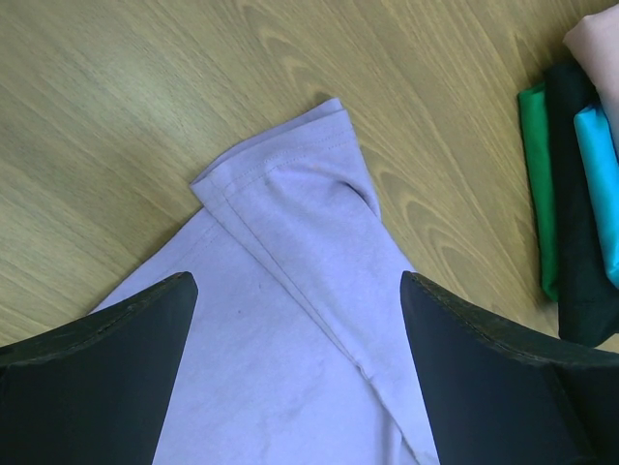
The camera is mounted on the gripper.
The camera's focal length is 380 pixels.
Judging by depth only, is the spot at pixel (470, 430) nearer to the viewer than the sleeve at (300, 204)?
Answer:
Yes.
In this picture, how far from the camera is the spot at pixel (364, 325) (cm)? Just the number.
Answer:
31
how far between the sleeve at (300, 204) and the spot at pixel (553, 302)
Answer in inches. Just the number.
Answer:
13
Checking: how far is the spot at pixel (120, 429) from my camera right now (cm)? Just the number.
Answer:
9
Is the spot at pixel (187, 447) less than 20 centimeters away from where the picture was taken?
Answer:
No.
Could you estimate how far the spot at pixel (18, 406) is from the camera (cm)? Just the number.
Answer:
6
